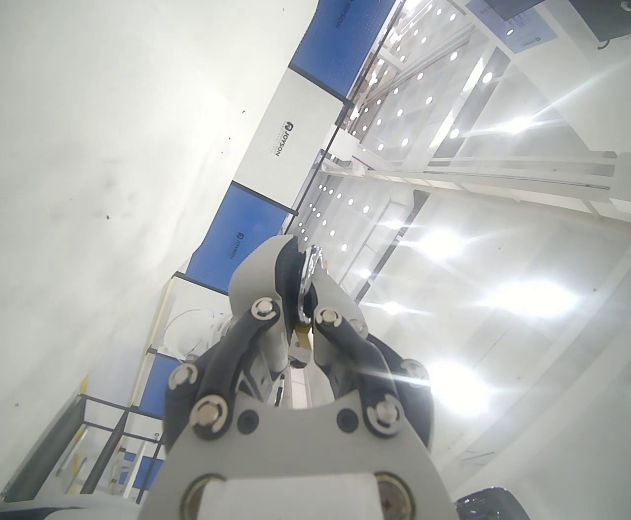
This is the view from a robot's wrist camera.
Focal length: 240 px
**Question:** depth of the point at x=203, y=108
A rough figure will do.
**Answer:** 0.2 meters

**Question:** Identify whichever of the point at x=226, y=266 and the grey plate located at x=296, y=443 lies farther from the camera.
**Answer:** The point at x=226, y=266

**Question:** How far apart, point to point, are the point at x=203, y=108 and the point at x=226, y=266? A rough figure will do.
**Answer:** 3.2 meters

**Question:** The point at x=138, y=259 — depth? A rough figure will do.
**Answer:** 0.2 meters

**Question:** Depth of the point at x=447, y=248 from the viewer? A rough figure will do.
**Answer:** 4.0 meters

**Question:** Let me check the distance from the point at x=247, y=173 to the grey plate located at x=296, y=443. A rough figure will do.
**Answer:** 3.1 meters

